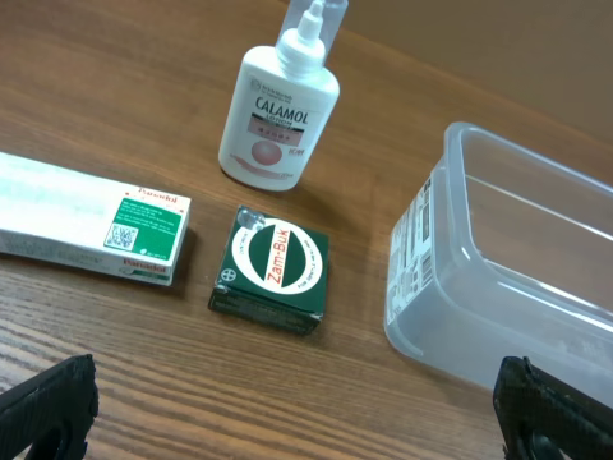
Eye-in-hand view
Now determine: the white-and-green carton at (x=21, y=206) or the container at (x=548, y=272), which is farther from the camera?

the container

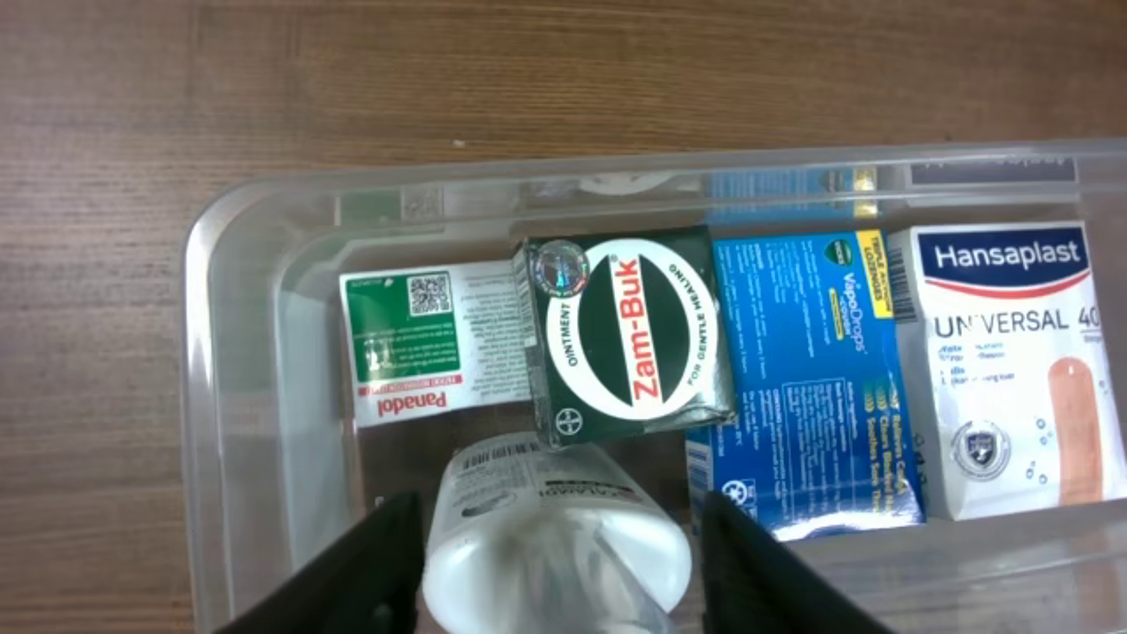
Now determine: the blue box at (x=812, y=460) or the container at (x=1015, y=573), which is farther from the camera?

the container

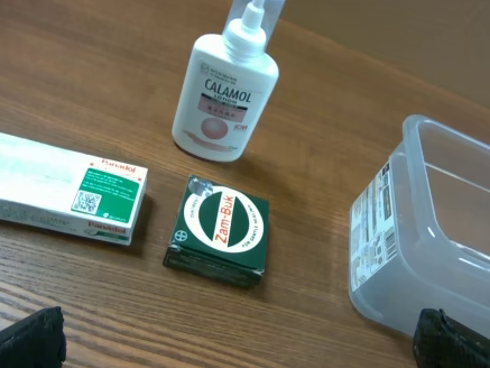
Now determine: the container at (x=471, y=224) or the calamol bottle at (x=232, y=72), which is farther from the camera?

the container

